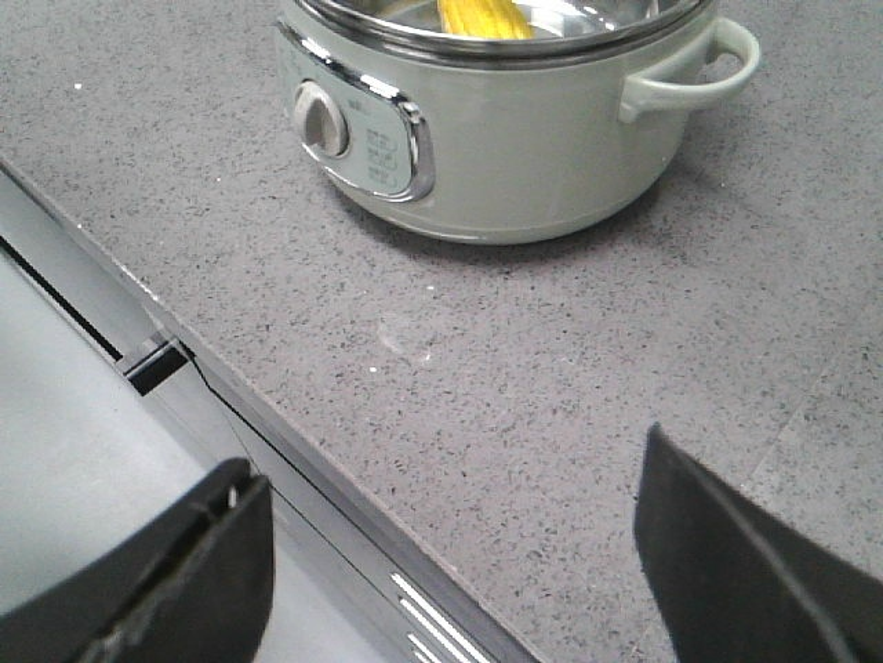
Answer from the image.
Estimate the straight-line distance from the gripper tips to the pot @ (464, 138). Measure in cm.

24 centimeters

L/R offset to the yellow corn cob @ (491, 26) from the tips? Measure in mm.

right 25 millimeters

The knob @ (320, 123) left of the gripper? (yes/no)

yes

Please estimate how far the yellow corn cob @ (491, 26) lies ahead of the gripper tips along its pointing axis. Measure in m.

0.32 meters

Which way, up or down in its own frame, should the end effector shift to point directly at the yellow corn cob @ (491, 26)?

up

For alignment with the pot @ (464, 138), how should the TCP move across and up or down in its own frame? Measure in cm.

right 1 centimeter and up 4 centimeters

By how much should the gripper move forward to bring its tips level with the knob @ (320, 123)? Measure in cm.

26 centimeters

